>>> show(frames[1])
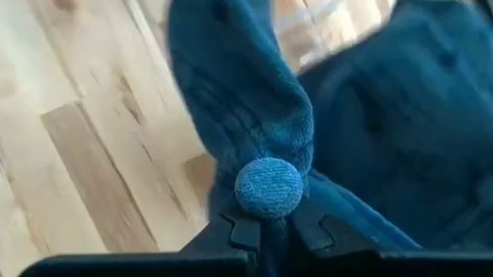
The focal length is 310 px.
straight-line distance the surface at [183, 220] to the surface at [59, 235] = 11.9 cm
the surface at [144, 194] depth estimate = 31.1 cm
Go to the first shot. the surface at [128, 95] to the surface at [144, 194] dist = 10.3 cm
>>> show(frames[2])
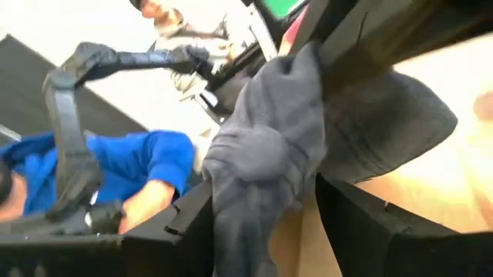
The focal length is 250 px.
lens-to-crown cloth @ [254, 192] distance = 8.2 cm
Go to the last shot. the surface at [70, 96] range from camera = 46.0 cm
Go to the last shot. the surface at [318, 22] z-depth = 9.9 cm
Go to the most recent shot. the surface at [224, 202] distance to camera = 8.2 cm
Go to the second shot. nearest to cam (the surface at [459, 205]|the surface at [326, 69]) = the surface at [326, 69]
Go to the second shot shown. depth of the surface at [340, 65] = 9.2 cm
